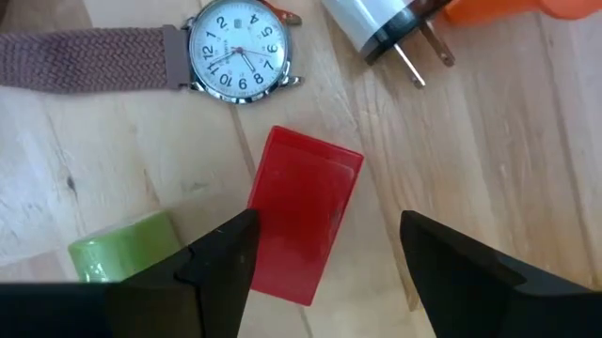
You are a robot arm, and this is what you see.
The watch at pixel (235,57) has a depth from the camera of 11 cm.
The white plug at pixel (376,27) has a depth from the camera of 9 cm.
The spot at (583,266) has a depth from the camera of 13 cm.
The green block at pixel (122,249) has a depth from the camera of 10 cm.
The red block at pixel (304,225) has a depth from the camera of 11 cm.
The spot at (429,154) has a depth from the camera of 12 cm.
